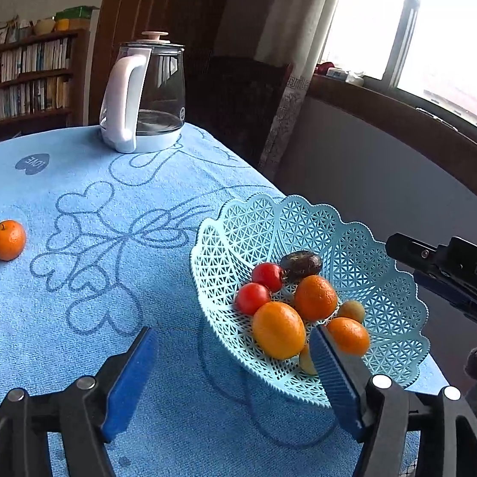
the yellow fruit @ [277, 324] width across: 3.5 centimeters.
camera depth of the dark brown fruit @ [299, 265]: 23.2 centimeters.
dist the teal lattice basket @ [258, 230] to the yellow fruit @ [277, 324]: 11.3 centimeters.
the teal lattice basket observed depth: 26.1 centimeters.
